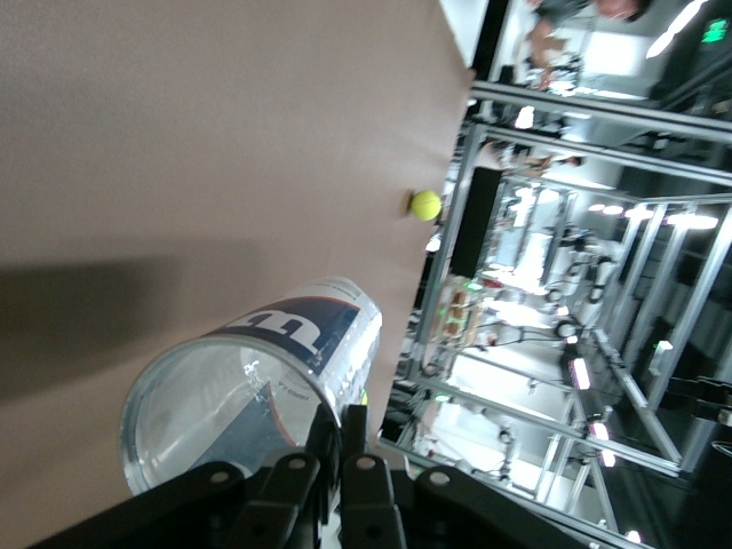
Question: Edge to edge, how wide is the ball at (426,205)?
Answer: approx. 6.9cm

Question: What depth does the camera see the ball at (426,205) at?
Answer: approx. 98.7cm

